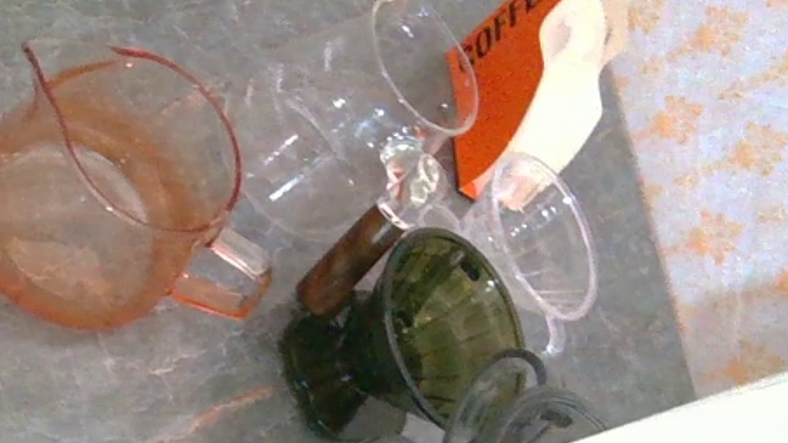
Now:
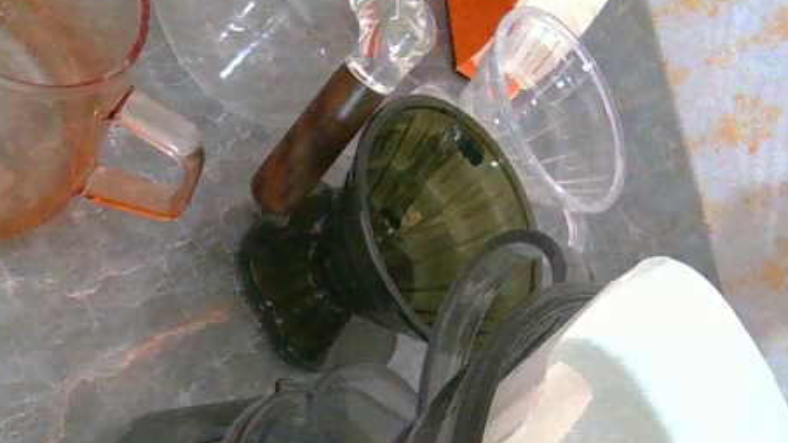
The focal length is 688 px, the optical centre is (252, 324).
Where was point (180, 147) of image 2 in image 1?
[251, 265]
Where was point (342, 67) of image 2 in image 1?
[373, 207]
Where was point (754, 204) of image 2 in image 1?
[720, 308]
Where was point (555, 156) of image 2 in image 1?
[539, 269]
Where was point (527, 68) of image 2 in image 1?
[517, 198]
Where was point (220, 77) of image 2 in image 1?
[270, 199]
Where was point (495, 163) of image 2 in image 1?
[491, 281]
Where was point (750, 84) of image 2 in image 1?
[715, 203]
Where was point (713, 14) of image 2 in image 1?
[683, 141]
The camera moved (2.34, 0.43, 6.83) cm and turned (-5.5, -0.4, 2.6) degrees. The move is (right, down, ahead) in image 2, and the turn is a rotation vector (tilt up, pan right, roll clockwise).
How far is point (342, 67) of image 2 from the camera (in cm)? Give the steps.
Match in image 1: (373, 207)
Lens distortion: small
Corrected for the turn = (373, 207) rotated by (5.5, 0.4, -2.6) degrees = (374, 132)
Shift in y = 132 - 67 = 65 px
Pixels from centre = 132 - 324 = -192 px
Depth = (focal length * move down - pixels from centre * move ahead) / shift = (688 * 0.43 - (-192) * 6.83) / 65 = (295.84 - (-1311.36)) / 65 = 1607.2 / 65 = 24.7 cm
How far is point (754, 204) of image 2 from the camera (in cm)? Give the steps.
Match in image 1: (720, 308)
Lens distortion: small
Corrected for the turn = (720, 308) rotated by (5.5, 0.4, -2.6) degrees = (728, 220)
Shift in x = 728 - 754 = -26 px
Pixels from centre = 728 - 252 = 476 px
Depth = (focal length * move right - pixels from centre * move ahead) / shift = (688 * 2.34 - 476 * 6.83) / (-26) = (1609.92 - 3251.08) / (-26) = -1641.16 / (-26) = 63.1 cm
